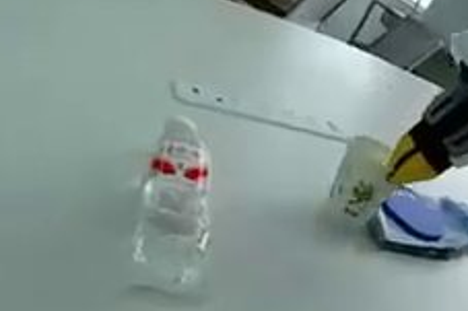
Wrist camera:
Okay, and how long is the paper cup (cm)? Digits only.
9.0
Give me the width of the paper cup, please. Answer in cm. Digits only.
5.8
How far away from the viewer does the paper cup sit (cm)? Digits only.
43.8
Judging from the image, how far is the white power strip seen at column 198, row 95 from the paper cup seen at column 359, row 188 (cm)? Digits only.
25.4
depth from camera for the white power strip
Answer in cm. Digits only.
56.2
